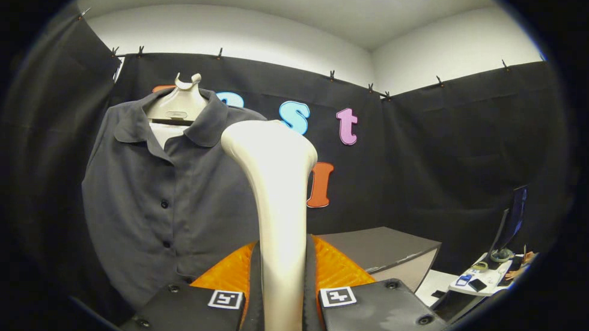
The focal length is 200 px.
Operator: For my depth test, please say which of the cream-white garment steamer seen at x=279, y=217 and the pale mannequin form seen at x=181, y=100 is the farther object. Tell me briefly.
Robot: The pale mannequin form, I'd say.
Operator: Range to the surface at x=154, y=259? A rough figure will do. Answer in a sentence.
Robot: It's about 273 millimetres away.
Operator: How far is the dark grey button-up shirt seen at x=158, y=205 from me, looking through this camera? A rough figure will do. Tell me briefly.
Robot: About 301 millimetres from the camera.
